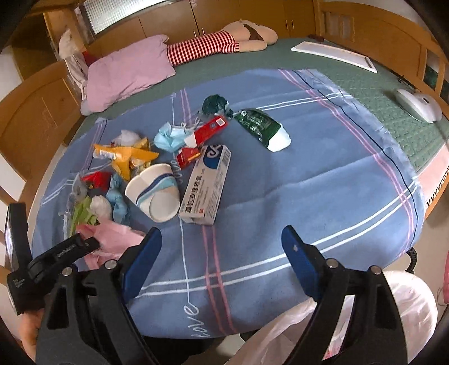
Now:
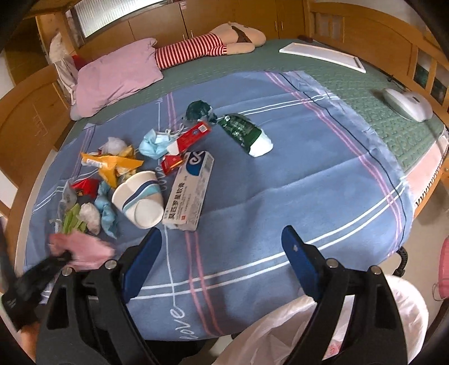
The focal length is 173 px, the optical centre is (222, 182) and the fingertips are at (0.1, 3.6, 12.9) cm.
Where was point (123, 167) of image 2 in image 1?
[138, 159]
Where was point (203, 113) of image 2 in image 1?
[220, 107]
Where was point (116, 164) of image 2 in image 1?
[131, 155]
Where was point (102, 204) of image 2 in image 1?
[114, 197]
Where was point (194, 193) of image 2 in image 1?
[212, 186]
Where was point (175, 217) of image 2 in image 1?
[192, 211]
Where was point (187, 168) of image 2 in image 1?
[204, 162]
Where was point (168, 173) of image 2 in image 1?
[185, 166]
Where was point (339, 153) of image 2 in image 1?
[353, 151]
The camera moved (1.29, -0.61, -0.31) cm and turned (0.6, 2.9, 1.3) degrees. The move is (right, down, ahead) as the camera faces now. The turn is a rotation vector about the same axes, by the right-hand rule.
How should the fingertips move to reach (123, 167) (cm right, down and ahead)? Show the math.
Match in image 1: (138, 159)
Lens distortion: too large to triangulate
Estimated depth ≈ 24.5 cm
Right of the camera ≈ -15.8 cm
Down from the camera ≈ -2.4 cm
From the fingertips = (right, down, depth) − fingertips = (-15.8, -2.4, 24.5) − (0.1, 3.6, 12.9) = (-15.9, -6.0, 11.6) cm
Would closing now pinch that exact spot? no
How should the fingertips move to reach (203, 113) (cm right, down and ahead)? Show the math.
Match in image 1: (220, 107)
Lens distortion: small
With the camera's turn undone = (220, 107) rotated by (-0.6, -2.9, -1.3) degrees = (210, 109)
Shift in x = 210 − 203 = 7 px, too small to triangulate
Estimated depth ≈ 31.1 cm
Right of the camera ≈ -3.6 cm
Down from the camera ≈ -13.3 cm
From the fingertips = (right, down, depth) − fingertips = (-3.6, -13.3, 31.1) − (0.1, 3.6, 12.9) = (-3.7, -16.9, 18.2) cm
Would closing now pinch that exact spot? no
